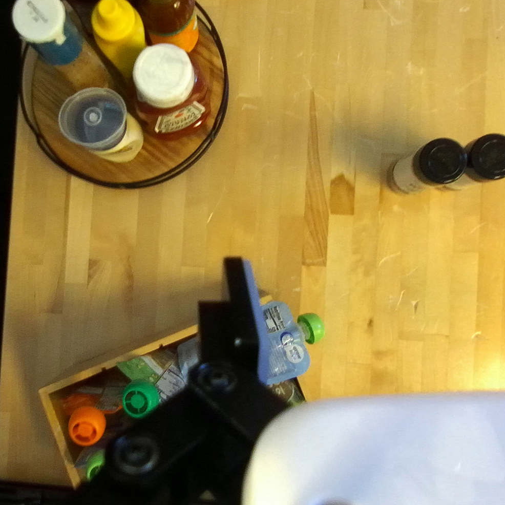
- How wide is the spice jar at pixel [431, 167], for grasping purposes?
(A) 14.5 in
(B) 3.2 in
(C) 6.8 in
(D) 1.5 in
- D
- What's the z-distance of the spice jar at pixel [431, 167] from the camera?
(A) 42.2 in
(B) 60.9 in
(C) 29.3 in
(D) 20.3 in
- D
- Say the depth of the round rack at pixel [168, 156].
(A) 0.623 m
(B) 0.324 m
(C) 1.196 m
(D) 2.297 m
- A
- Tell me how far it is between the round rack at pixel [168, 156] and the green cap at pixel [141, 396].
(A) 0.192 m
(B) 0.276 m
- B
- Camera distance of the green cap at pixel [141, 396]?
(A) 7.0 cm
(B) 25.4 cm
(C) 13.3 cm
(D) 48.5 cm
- D
